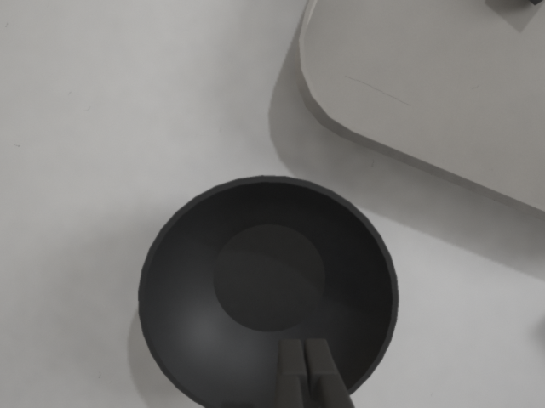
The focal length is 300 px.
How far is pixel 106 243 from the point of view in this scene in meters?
0.178

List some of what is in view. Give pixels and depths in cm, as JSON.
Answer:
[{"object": "bowl", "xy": [265, 289], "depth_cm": 17.9}]

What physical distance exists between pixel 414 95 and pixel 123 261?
7.60 inches

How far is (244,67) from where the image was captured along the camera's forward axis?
0.167 m

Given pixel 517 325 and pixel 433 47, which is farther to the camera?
pixel 517 325

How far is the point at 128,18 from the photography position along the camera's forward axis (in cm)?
16.3

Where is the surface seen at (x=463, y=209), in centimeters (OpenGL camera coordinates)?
(11.4, -0.3, -17.8)

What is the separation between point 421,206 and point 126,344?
0.650 feet

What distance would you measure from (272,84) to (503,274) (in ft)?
0.591

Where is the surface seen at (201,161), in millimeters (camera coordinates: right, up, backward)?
(-41, 25, -173)

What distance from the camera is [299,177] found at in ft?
0.573

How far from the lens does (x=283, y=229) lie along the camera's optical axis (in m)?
0.174

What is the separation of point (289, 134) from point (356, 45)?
0.060 metres

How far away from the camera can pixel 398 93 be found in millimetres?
166

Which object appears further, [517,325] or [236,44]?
[517,325]

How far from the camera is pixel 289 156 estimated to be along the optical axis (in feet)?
0.568

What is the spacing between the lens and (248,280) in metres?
0.178
